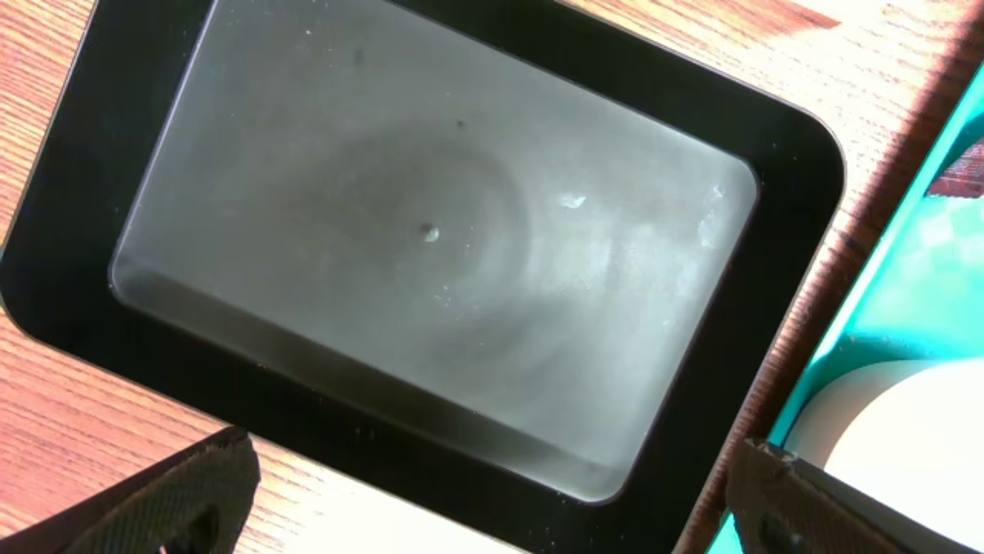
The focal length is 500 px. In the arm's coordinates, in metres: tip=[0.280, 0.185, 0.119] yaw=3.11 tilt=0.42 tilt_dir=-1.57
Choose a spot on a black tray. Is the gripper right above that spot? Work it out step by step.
Black tray: pixel (66, 310)
Where the gripper would land: (495, 343)
Gap right in the image ≈ -0.174 m
Gap up in the image ≈ 0.017 m
Image right, in the arm's axes = (cos(yaw), sin(yaw)) = (cos(3.11), sin(3.11)) = (-1.000, 0.032)
Image up, in the arm's axes = (-sin(yaw), cos(yaw)) = (-0.032, -1.000)
Move = gap right · image right + gap up · image up = -0.174 · (-1.000, 0.032) + 0.017 · (-0.032, -1.000) = (0.173, -0.023) m
Goal = tip + move = (0.280, 0.185) + (0.173, -0.023) = (0.453, 0.162) m
Length of the move = √(0.173² + (-0.023)²) = 0.175 m
Lined up (within 0.02 m)? 0.175 ≥ 0.02, so no
